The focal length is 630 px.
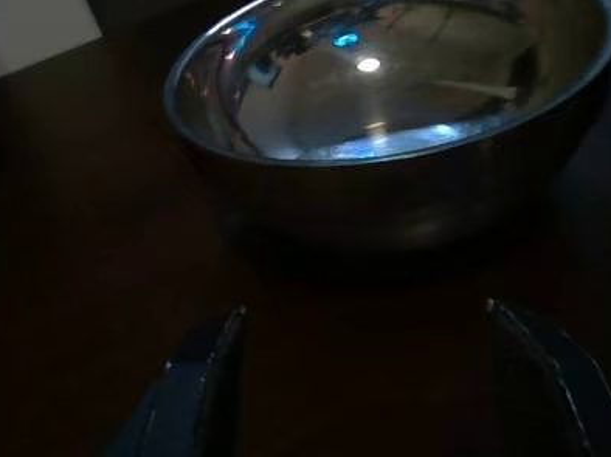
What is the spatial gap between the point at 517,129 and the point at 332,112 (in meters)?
0.125

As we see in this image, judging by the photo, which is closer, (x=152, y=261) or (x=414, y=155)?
(x=414, y=155)

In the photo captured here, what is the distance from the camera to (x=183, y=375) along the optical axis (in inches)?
3.33

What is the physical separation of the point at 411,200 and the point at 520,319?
0.095 m

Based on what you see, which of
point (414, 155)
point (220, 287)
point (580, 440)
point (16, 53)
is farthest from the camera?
point (16, 53)

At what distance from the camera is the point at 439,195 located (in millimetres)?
189

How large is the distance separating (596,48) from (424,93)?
3.20 inches

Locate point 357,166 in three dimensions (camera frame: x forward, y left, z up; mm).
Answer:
(181, -15, 18)

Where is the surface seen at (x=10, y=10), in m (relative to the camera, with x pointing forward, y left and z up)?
(0.857, 0.397, 0.294)

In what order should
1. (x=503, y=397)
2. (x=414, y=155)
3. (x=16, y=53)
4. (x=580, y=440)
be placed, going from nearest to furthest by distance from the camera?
(x=580, y=440) → (x=503, y=397) → (x=414, y=155) → (x=16, y=53)

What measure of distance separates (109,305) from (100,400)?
4.7 centimetres

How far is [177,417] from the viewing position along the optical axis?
77 mm

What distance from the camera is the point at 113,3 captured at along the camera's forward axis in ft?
2.945

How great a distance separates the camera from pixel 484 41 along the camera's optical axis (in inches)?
10.78

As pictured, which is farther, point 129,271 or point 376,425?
point 129,271

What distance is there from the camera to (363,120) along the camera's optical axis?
0.959 feet

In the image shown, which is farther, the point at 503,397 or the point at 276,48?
the point at 276,48

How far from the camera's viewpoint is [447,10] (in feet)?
0.926

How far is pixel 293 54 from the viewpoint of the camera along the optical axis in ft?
0.967

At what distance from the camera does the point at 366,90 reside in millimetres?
295

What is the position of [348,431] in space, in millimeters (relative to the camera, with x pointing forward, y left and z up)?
(191, -13, -62)

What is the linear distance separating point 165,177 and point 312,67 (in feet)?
0.306

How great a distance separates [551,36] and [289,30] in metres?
0.115
